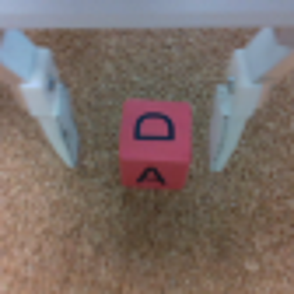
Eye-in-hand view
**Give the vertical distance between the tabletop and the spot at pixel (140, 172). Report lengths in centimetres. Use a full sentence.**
Relative to the tabletop, the height of the spot at pixel (140, 172) is 2.0 centimetres.

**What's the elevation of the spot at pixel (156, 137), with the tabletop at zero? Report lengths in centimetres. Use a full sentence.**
Measured up from the tabletop, the spot at pixel (156, 137) is at 3.6 centimetres.

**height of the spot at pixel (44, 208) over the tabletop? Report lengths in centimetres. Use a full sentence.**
The spot at pixel (44, 208) is 0.0 centimetres above the tabletop.

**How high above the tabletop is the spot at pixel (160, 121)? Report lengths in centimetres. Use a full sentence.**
Measured up from the tabletop, the spot at pixel (160, 121) is at 3.6 centimetres.

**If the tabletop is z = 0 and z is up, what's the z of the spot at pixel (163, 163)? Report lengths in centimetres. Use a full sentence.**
Relative to the tabletop, the height of the spot at pixel (163, 163) is 3.2 centimetres.

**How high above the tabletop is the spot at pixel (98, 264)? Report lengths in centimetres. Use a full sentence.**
Relative to the tabletop, the height of the spot at pixel (98, 264) is 0.0 centimetres.

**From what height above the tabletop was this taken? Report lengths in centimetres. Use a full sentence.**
The camera is 19.2 centimetres above the tabletop.

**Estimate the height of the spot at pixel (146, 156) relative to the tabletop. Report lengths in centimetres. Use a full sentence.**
The spot at pixel (146, 156) is 3.5 centimetres above the tabletop.

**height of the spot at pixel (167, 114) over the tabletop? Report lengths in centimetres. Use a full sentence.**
Measured up from the tabletop, the spot at pixel (167, 114) is at 3.6 centimetres.

